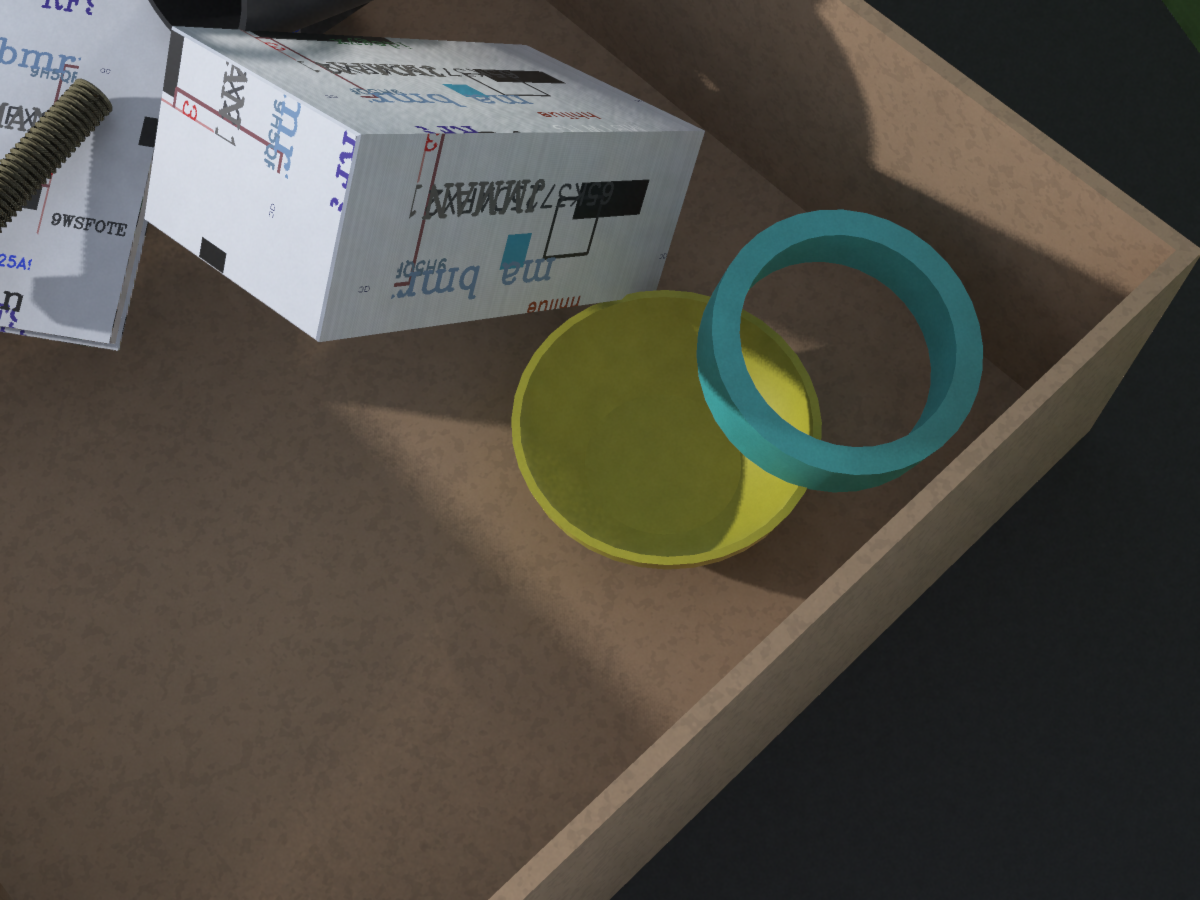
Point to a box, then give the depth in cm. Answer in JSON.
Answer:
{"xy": [411, 177], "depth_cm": 43.6}

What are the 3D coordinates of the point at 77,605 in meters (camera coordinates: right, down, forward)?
(-0.187, 0.056, 0.531)

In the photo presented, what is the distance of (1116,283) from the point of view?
490mm

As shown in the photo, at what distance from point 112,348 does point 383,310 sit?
0.401ft

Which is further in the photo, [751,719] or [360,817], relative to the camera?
[360,817]

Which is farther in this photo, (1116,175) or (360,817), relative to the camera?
(1116,175)

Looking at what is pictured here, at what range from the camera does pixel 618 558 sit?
502 millimetres

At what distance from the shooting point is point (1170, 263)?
456 millimetres

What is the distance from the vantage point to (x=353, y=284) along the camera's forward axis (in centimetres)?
44.0

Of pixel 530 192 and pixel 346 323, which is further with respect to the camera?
pixel 530 192

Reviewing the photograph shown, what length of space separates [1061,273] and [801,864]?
21.8 cm

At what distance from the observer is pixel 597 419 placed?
55.9 centimetres

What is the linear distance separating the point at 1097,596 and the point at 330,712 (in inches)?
10.85

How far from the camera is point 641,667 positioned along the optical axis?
52.1 centimetres

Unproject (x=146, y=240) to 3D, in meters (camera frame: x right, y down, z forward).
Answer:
(-0.184, -0.085, 0.602)

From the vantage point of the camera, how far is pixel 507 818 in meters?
0.497

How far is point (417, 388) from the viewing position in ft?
1.874

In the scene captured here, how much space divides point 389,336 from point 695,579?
0.509 ft

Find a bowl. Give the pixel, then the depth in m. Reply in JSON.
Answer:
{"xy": [652, 434], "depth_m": 0.557}
